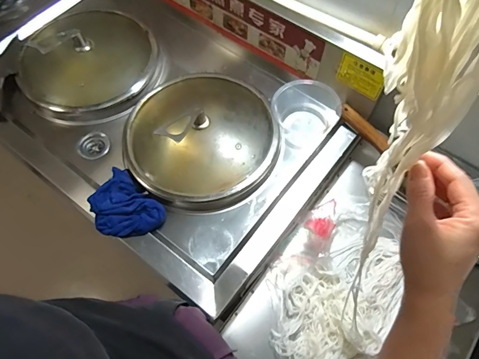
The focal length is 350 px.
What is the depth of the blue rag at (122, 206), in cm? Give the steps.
Endpoints: (112, 168), (165, 220)
Actual size ≈ 14.9 cm
Size in pixels = sqrt((165 - 112)^2 + (220 - 168)^2) = 74 px
Depth = focal length * actual size / size in pixels = 350 * 14.9 / 74 = 70.5 cm
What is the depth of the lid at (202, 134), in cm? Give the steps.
Endpoints: (122, 142), (280, 142)
Actual size ≈ 33.0 cm
Size in pixels = 280 - 122 = 158 px
Depth = focal length * actual size / size in pixels = 350 * 33.0 / 158 = 73.1 cm
